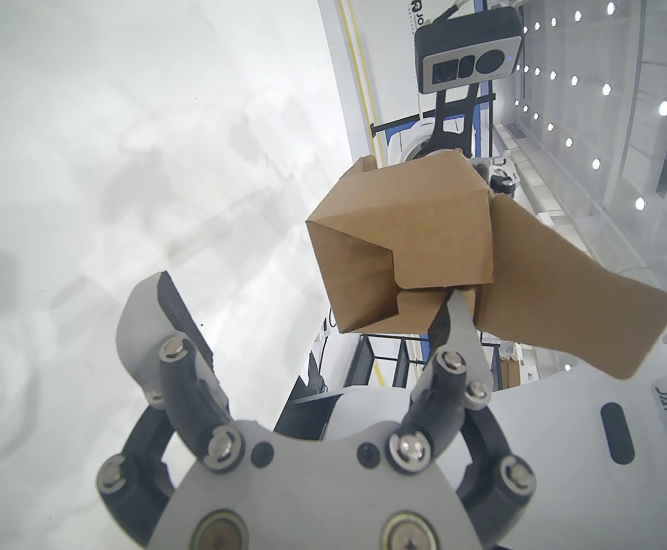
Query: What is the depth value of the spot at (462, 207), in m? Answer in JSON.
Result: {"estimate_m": 0.099}
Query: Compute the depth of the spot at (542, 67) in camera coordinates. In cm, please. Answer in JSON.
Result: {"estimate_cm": 430.7}
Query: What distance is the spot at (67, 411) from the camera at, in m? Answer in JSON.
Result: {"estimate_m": 0.149}
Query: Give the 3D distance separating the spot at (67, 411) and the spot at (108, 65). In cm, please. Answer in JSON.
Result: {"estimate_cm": 24.7}
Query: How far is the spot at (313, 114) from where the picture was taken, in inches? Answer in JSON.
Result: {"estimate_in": 17.6}
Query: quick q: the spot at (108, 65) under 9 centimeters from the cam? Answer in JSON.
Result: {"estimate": false}
